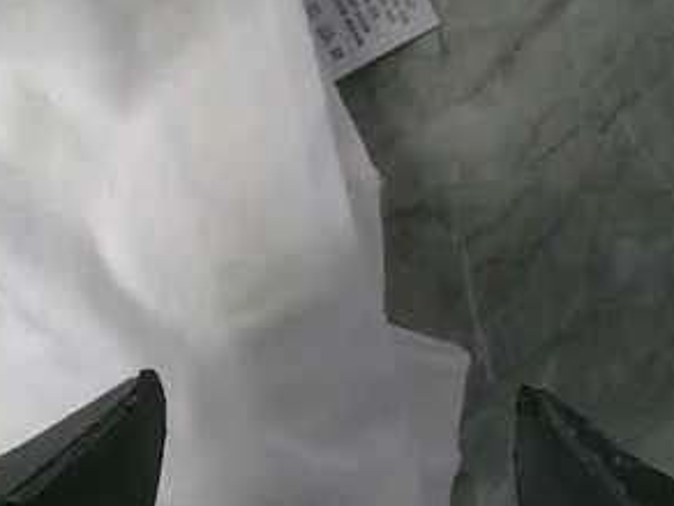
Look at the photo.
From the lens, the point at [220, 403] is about 17 cm away.
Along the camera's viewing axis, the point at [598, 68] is 19 cm out.
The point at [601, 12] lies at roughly 18 cm from the camera.
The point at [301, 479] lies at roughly 18 cm from the camera.
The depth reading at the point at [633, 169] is 19 cm.
